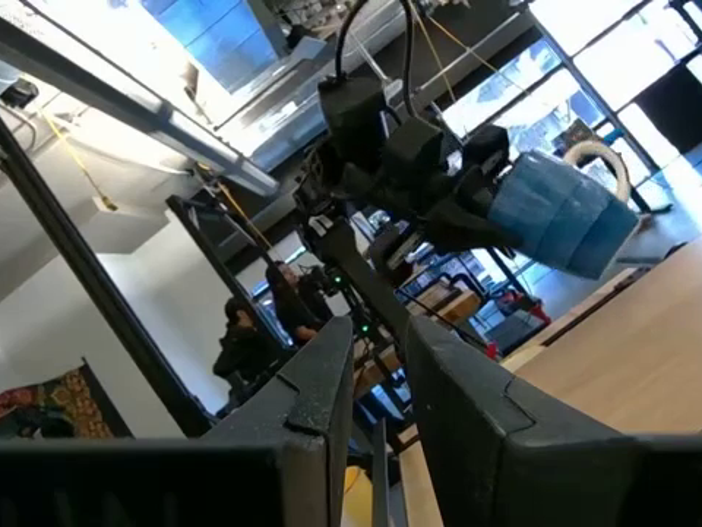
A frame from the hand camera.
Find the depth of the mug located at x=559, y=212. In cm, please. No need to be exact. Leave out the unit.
37

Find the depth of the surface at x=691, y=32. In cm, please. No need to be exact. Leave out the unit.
363

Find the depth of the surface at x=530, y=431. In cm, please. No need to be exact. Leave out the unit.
6

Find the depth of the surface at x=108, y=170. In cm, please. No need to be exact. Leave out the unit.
300

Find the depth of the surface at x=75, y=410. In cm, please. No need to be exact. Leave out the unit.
239

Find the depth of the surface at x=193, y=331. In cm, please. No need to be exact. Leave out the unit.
363

